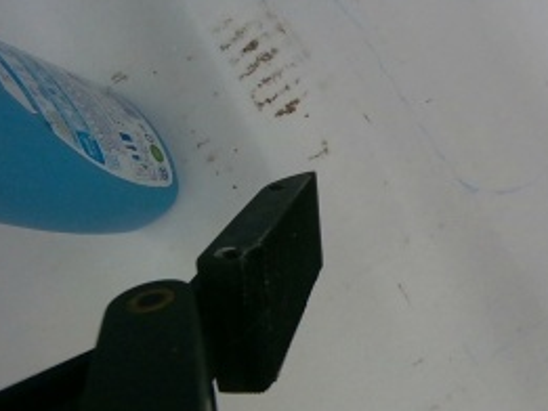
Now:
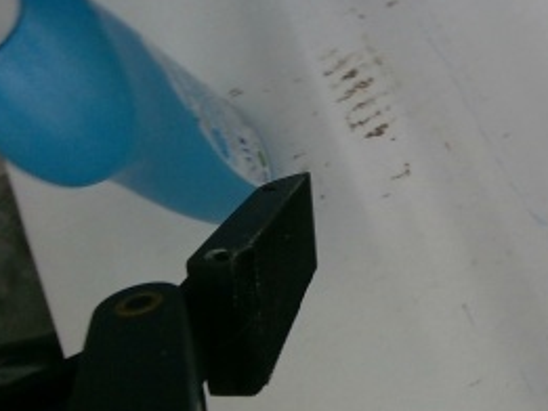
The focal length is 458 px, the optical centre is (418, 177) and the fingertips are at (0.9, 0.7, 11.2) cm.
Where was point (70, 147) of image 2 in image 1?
out of view
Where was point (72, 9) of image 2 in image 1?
out of view
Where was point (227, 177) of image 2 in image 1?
[108, 182]
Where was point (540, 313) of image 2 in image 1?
[478, 284]
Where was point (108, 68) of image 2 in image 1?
out of view
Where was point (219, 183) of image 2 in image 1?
[99, 191]
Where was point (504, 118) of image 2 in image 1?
[425, 82]
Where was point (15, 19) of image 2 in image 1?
out of view
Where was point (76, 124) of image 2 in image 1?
out of view
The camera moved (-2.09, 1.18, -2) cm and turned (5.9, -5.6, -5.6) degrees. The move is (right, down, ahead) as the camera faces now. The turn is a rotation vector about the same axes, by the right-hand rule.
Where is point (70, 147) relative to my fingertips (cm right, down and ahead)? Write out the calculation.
In image 1: out of view, so can't triangulate
Estimated depth ≈ 15.1 cm
Right of the camera = (x − centre x) × depth ÷ focal length = (70 − 418) × 15.1 ÷ 458 = -11.5 cm
Down from the camera = (y − centre y) × depth ÷ focal length = (147 − 177) × 15.1 ÷ 458 = -1.0 cm
Offset = (right, down, depth) − fingertips = (-11.5, -1.0, 15.1) − (0.9, 0.7, 11.2) = (-12.4, -1.7, 3.9) cm
If I closed now, would that point be between the fingertips? no
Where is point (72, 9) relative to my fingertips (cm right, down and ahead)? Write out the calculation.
In image 1: out of view, so can't triangulate
Estimated depth ≈ 14.7 cm
Right of the camera ≈ -11.3 cm
Down from the camera ≈ -5.5 cm
Offset = (right, down, depth) − fingertips = (-11.3, -5.5, 14.7) − (0.9, 0.7, 11.2) = (-12.2, -6.2, 3.5) cm
If I closed now, would that point be between the fingertips? no
